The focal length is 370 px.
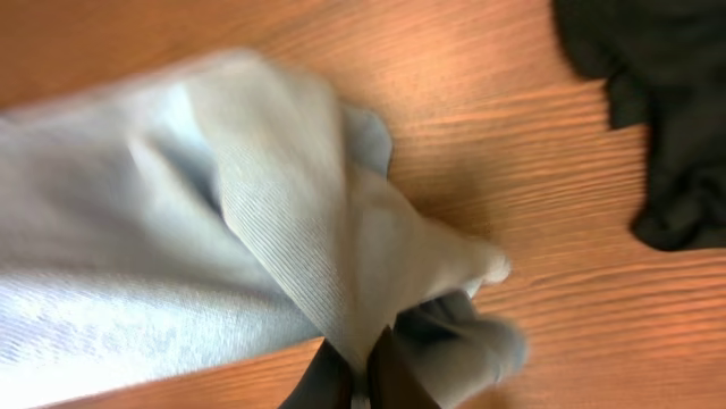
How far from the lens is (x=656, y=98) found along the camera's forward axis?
27.5cm

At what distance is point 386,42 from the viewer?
0.324 m

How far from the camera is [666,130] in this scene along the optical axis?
0.273 meters

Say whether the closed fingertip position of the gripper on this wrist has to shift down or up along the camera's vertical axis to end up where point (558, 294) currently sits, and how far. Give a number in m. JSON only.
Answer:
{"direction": "down", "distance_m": 0.049}

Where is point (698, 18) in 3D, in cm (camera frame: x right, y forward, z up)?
(24.7, 26.7, 13.4)

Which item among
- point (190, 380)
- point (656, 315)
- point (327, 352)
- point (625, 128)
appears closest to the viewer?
point (327, 352)

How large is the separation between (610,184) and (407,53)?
20.8 cm

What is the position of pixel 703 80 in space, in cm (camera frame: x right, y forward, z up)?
(25.0, 26.6, 8.9)

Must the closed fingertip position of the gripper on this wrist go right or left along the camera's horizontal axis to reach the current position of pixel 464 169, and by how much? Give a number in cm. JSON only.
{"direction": "right", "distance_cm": 9.5}

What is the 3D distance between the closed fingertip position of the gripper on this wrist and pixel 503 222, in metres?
0.272

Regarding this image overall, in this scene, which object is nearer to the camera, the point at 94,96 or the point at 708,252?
the point at 708,252

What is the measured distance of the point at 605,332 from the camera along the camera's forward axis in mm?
334

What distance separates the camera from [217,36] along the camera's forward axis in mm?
349

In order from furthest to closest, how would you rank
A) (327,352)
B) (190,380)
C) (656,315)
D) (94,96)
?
(190,380), (94,96), (656,315), (327,352)

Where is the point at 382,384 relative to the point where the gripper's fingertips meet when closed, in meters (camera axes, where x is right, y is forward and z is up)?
(0.004, -0.035, 0.005)

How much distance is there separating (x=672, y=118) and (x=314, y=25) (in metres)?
0.296

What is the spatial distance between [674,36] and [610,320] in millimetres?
238

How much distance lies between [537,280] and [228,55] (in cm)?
35.8

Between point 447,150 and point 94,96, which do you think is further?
point 94,96

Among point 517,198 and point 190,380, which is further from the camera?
point 190,380

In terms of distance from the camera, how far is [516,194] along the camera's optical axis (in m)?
0.327

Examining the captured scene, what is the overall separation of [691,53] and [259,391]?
497mm

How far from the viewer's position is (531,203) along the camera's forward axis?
1.070 ft

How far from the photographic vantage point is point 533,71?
308 millimetres

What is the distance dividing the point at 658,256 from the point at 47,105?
2.031 feet

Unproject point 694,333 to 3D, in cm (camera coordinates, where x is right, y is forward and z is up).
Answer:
(29.4, 32.1, -11.4)

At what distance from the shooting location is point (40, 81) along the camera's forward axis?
38.9 centimetres
